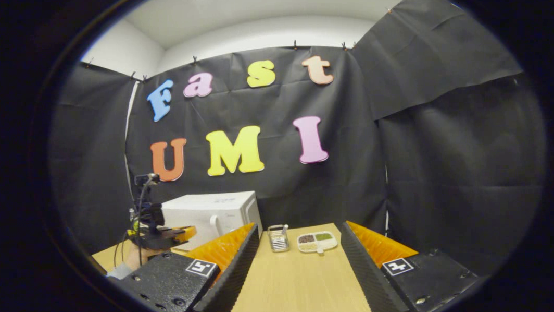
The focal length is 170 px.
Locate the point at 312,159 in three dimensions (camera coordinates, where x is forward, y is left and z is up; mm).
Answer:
(904, -193, -21)

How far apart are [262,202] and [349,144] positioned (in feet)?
2.098

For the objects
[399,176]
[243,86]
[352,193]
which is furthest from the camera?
[243,86]

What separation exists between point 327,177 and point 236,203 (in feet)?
1.842

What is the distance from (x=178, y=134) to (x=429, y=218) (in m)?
1.539

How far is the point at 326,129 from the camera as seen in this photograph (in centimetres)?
92.3

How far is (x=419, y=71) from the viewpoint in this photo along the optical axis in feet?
1.461

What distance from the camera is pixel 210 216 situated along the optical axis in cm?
52.4

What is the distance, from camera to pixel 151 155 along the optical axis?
0.929 m

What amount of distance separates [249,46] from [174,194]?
1325mm

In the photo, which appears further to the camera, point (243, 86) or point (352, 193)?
point (243, 86)

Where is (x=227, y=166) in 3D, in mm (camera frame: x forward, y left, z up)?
(944, 291, -69)

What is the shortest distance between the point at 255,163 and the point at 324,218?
1.808 ft

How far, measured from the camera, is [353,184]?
0.905 m

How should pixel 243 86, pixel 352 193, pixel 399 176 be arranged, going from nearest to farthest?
pixel 399 176 → pixel 352 193 → pixel 243 86

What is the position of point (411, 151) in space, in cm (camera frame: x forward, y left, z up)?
(64.1, -66.9, 3.1)

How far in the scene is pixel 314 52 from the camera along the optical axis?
0.995m

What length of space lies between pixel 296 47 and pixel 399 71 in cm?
78.3

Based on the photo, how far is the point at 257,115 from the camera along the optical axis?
97.8 centimetres

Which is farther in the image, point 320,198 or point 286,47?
point 286,47

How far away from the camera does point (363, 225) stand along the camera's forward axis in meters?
0.880

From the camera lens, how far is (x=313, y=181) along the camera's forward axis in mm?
918
